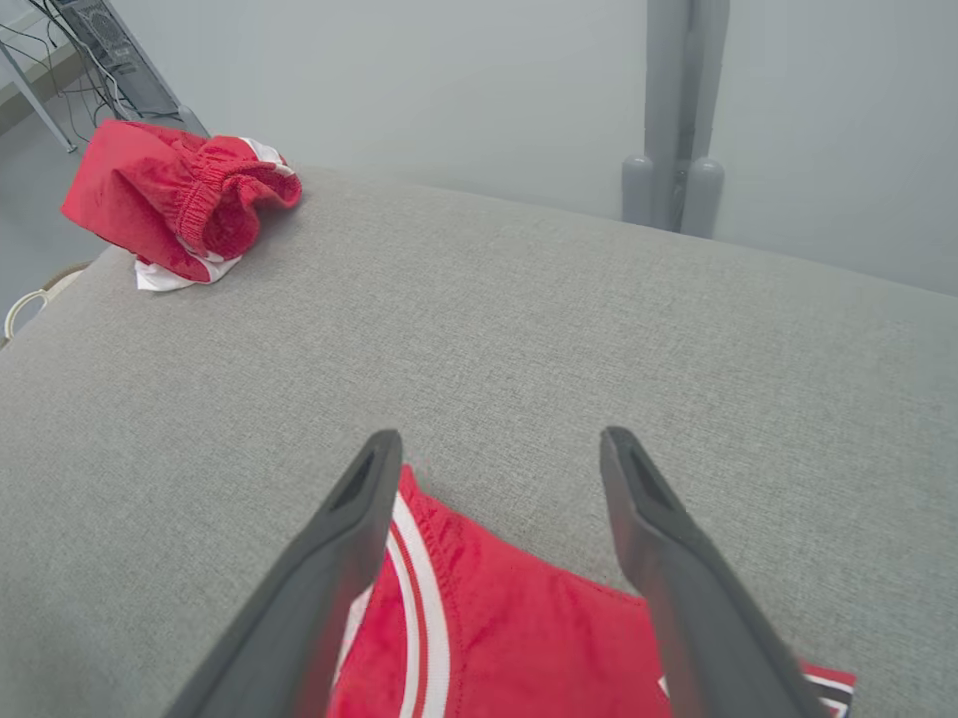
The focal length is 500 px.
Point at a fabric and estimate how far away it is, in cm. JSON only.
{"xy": [171, 191], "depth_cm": 33.0}
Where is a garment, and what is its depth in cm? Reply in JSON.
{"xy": [487, 636], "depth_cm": 20.0}
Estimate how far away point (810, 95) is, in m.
0.452
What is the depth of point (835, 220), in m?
0.533
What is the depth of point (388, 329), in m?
0.333
